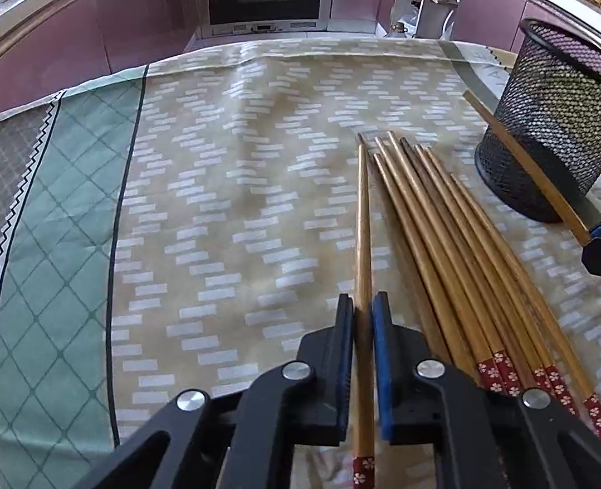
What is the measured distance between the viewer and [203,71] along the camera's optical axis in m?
0.238

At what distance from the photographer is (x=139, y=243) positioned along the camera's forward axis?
16.0 centimetres

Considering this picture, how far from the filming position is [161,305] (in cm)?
14.1

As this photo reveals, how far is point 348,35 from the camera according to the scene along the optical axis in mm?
2045

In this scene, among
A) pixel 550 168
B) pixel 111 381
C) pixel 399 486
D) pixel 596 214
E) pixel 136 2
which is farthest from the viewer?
pixel 136 2

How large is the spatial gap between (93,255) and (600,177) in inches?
13.85

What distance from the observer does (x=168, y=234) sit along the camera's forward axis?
0.535ft

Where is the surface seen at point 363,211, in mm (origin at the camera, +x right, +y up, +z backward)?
(30, 15, -160)

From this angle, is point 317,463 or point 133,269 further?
point 133,269

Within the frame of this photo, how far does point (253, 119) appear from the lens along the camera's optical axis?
21.0 centimetres

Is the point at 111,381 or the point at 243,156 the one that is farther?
the point at 243,156

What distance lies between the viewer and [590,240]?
0.111 metres

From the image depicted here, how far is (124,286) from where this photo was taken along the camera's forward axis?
0.146 meters

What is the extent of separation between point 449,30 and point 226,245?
1605 millimetres

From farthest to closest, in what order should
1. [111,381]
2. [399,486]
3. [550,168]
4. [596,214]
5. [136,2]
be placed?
[136,2] > [596,214] > [550,168] > [111,381] > [399,486]

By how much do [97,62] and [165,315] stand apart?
39.25 inches

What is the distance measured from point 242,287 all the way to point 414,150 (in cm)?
13.1

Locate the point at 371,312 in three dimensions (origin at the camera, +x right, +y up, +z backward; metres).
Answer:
(0.026, -0.025, -0.124)

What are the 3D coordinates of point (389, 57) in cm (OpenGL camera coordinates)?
(7.3, 16.2, -25.9)

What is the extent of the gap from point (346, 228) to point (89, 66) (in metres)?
0.966

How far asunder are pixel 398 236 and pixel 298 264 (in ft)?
0.165

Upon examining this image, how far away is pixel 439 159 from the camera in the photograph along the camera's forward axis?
0.640 ft

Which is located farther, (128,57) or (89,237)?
(128,57)
